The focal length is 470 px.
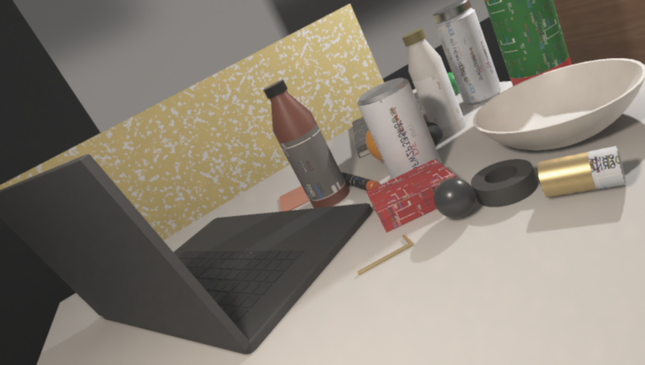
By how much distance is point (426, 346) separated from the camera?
32.9 cm

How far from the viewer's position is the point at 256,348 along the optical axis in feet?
1.376

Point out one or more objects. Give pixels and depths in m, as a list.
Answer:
- battery (582,172): 0.388 m
- hex key (389,255): 0.451 m
- bottle (433,84): 0.641 m
- ball (454,198): 0.438 m

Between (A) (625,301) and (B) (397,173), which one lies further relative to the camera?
(B) (397,173)

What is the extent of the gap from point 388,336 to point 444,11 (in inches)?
20.05

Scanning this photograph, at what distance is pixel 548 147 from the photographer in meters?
0.480

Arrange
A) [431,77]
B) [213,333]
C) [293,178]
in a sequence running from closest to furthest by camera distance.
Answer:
[213,333]
[431,77]
[293,178]

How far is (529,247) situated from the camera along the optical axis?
37.2cm

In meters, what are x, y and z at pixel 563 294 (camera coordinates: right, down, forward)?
(0.163, 0.076, 0.314)

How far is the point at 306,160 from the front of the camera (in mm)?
612

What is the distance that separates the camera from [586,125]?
43.9 cm

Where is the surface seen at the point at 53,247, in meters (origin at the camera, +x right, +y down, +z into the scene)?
(-0.307, 0.074, 0.531)

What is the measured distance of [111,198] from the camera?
0.344 meters

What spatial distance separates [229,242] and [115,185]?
323mm

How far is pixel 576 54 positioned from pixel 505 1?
0.526 meters

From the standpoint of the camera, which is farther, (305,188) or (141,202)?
(141,202)

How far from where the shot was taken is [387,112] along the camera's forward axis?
1.752 ft

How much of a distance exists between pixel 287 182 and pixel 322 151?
22.5cm
